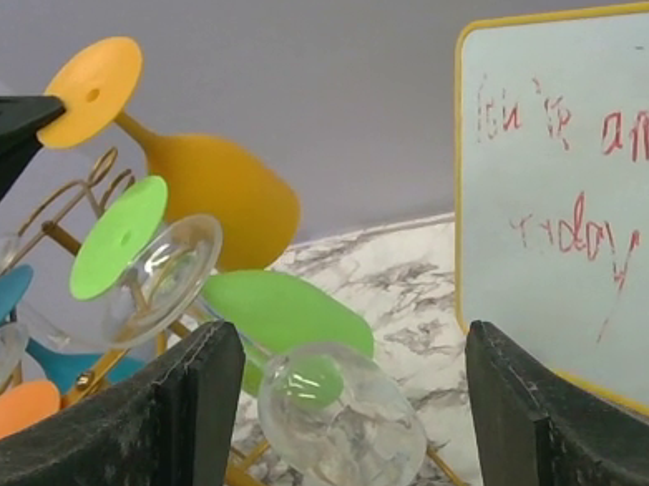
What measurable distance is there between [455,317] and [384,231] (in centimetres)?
25.0

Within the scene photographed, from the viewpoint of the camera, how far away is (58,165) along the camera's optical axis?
37.22 inches

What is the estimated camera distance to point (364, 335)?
0.407 meters

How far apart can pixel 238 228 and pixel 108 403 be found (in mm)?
316

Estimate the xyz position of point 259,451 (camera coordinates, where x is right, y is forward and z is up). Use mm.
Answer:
(-66, 676, -217)

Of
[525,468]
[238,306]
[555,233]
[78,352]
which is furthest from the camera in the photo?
[555,233]

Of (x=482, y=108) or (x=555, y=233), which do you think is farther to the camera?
(x=482, y=108)

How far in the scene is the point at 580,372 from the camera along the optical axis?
0.491m

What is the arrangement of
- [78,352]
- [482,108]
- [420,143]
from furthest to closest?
[420,143], [482,108], [78,352]

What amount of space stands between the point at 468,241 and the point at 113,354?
36.8 cm

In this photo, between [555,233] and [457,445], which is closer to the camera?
[555,233]

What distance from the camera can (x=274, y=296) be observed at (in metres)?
0.380

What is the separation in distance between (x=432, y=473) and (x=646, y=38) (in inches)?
14.79

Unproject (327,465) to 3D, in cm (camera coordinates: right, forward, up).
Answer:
(0.2, 33.0, -11.3)

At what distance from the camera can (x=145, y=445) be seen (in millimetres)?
91

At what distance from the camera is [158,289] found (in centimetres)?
28.5

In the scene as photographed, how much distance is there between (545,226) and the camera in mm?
497

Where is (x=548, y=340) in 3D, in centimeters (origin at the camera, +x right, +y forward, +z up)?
(18.1, 51.3, -7.9)

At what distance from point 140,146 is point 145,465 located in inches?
13.50

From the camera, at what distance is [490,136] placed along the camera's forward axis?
0.531 meters

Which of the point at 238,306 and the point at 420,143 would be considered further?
the point at 420,143

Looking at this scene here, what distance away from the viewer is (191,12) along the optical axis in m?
0.689

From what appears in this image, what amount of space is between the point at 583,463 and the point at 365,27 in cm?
60.7
